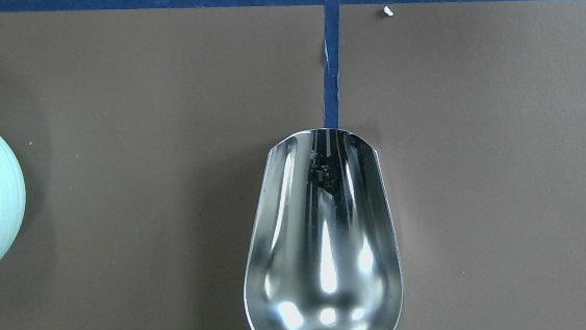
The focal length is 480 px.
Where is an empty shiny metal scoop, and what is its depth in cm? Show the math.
Pixel: (323, 253)
Edge pixels: (250, 248), (397, 248)
Span in pixels = 397 - 250 = 147 px
True span ≈ 9.4 cm
Distance = focal length * true span / span in pixels = 480 * 9.4 / 147 = 30.7 cm
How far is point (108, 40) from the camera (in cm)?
34.5
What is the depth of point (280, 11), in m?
0.332
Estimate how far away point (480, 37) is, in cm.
31.9
